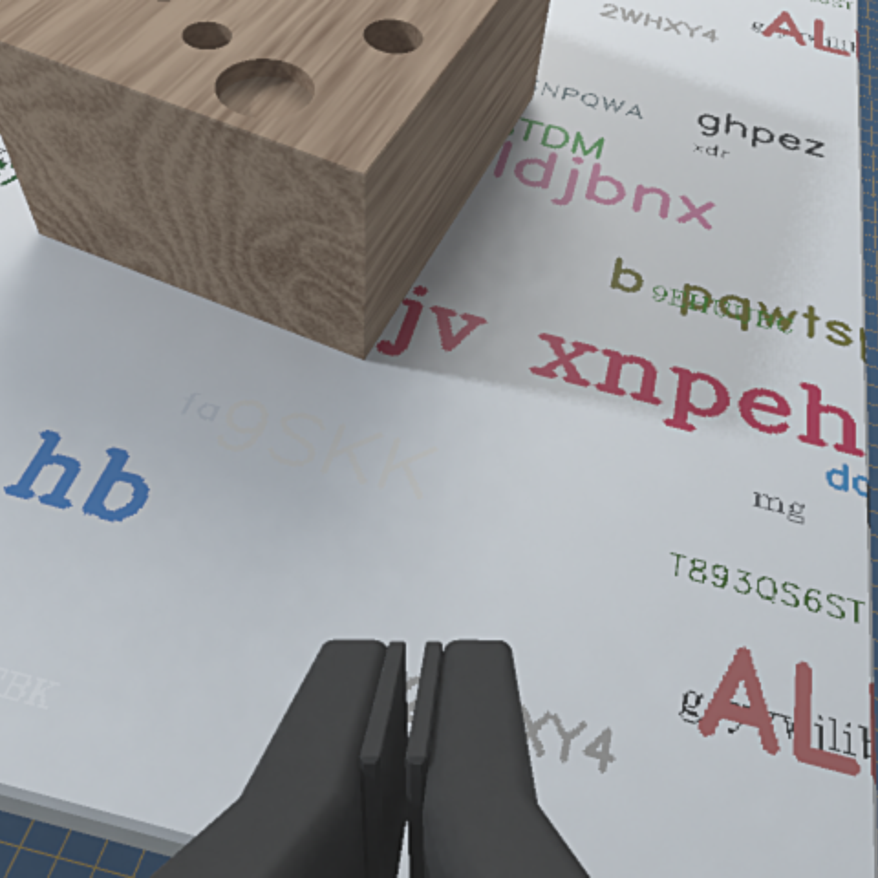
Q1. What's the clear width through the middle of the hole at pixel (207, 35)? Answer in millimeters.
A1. 13 mm

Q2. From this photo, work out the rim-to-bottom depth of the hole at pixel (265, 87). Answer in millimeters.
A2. 5 mm

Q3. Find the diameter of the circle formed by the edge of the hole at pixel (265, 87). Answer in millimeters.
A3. 26 mm

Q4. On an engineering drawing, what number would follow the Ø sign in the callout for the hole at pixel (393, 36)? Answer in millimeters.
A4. 17 mm

